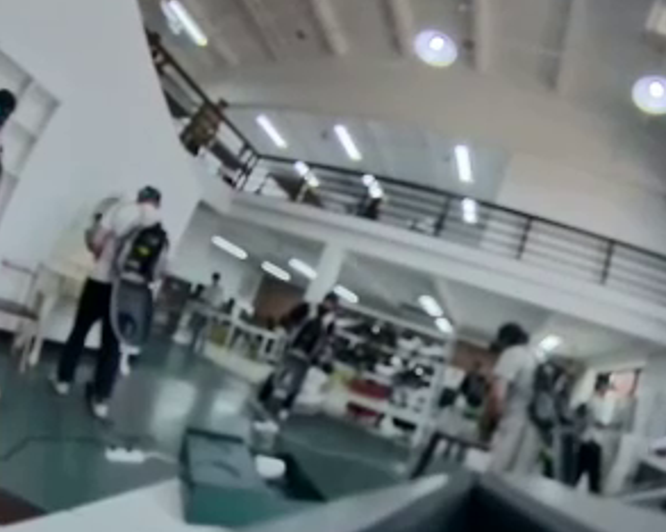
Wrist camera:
Can you tell how far the point at (453, 19) is from the camera?
[A] 9.25 m
[B] 34.62 m
[C] 4.78 m
[D] 17.90 m
=> C
How far back from the lens is the point at (608, 121)?
[A] 7.25 m
[B] 4.06 m
[C] 2.28 m
=> B
Tell me the distance between the point at (351, 387) and the point at (433, 144).
[A] 10.63 m
[B] 5.13 m
=> B
Which is nearest the camera out of the point at (221, 474) and the point at (153, 401)?
[A] the point at (221, 474)
[B] the point at (153, 401)
=> A
What's the extra depth of the point at (433, 144) beyond the point at (351, 387)?
[A] 1.66 m
[B] 3.31 m
[C] 6.59 m
[D] 0.83 m
=> A
